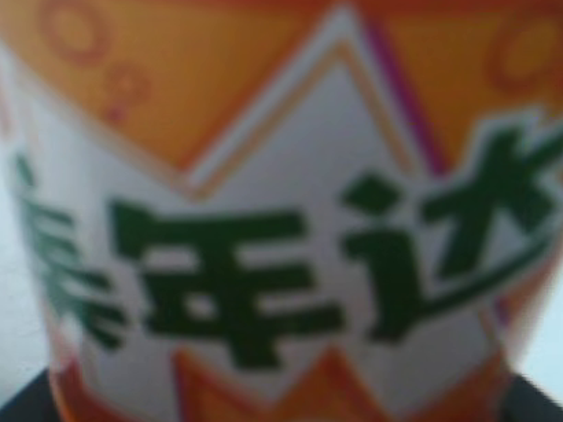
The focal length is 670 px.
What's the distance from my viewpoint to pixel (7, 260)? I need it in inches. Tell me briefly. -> The camera sees pixel (7, 260) at a depth of 9.5 in.
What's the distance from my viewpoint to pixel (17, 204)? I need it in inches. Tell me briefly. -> The camera sees pixel (17, 204) at a depth of 10.2 in.
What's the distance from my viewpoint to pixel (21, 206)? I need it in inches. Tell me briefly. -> The camera sees pixel (21, 206) at a depth of 10.1 in.
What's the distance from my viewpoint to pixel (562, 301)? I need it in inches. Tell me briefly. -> The camera sees pixel (562, 301) at a depth of 9.7 in.
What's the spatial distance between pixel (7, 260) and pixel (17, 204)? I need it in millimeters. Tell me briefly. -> distance from pixel (7, 260) to pixel (17, 204) is roughly 27 mm
